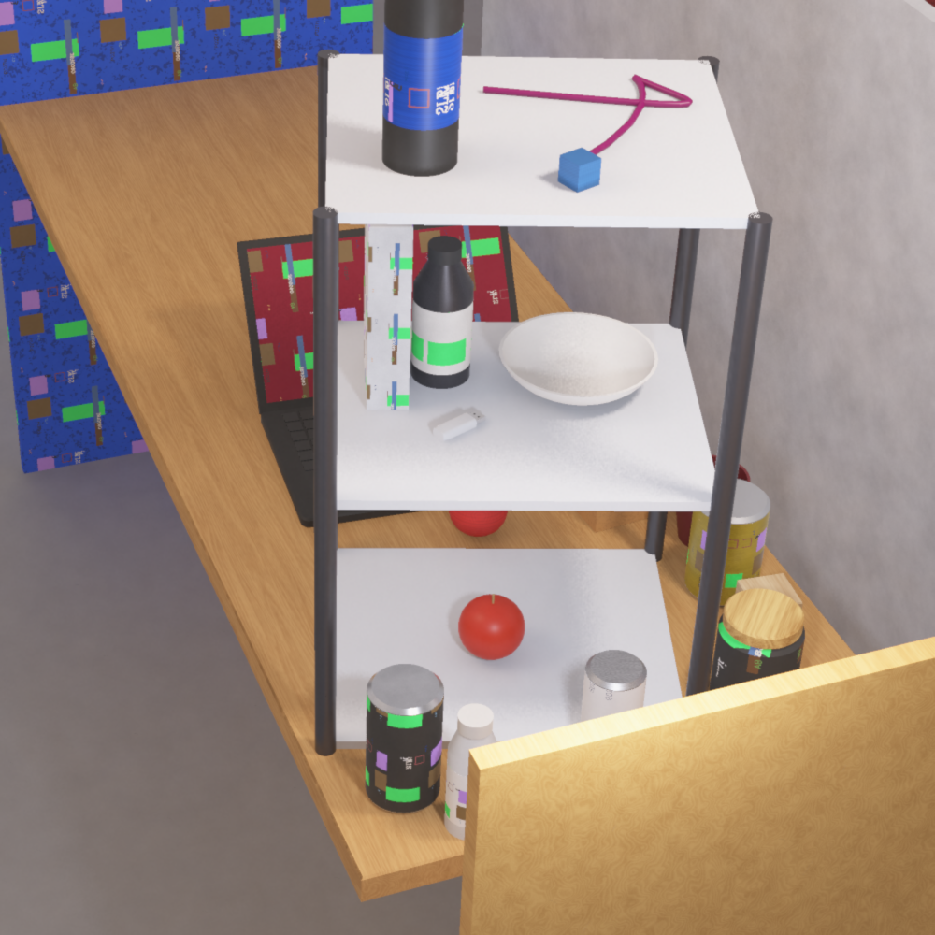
Input: What is the distance between the camera and the point at column 358, row 247? In m, please.
Output: roughly 2.35 meters
Input: What is the distance between the camera and the jar located at column 757, row 638? In m, please.
Output: roughly 1.90 meters
Input: What is the distance between the camera and the bowl located at column 578, row 357? In m, please.
Output: roughly 1.94 meters
Input: What is the distance between the camera and the can located at column 404, row 738? In m, please.
Output: roughly 1.79 meters
